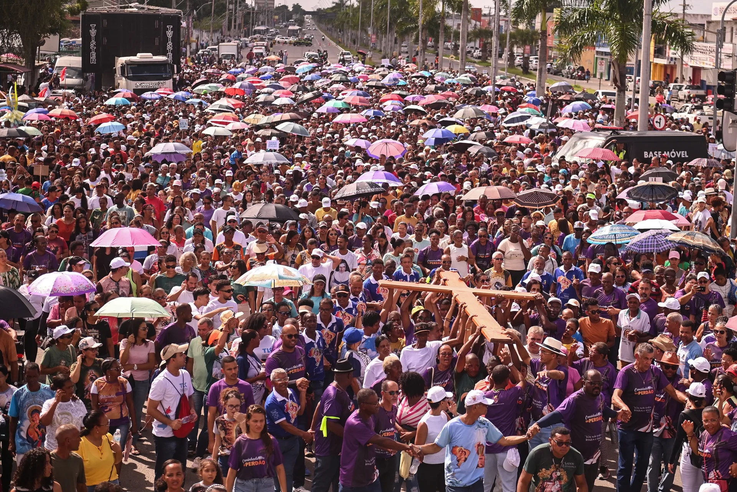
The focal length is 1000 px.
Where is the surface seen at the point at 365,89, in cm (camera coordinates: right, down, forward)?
(-15, -732, 4706)

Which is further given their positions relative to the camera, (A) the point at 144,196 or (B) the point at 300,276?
(A) the point at 144,196

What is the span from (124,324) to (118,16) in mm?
47206

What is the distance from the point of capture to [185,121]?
26.5 meters

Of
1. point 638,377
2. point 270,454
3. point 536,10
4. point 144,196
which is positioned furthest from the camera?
point 536,10

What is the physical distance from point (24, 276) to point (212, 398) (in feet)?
19.5

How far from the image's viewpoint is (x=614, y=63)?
118 ft

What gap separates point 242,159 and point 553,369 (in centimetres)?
1511

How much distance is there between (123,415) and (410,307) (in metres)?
3.32

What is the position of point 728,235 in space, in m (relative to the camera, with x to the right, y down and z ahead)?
(5.94, -0.17, 16.53)

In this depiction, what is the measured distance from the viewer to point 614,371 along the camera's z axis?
30.3 ft

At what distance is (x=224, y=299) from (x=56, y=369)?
6.84 ft

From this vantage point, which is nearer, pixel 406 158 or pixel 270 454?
pixel 270 454

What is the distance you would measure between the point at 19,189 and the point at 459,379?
36.4ft

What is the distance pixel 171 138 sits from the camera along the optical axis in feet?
79.8

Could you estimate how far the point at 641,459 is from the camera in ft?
29.4

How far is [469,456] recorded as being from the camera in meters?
7.67

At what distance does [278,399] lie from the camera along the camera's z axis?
328 inches

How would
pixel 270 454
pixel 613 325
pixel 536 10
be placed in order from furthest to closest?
pixel 536 10, pixel 613 325, pixel 270 454

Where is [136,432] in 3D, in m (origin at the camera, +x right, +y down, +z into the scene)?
(-2.26, 1.81, 9.77)

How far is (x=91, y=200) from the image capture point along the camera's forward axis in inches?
647

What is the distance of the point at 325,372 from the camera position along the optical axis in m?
9.88

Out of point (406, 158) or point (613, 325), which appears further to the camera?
point (406, 158)
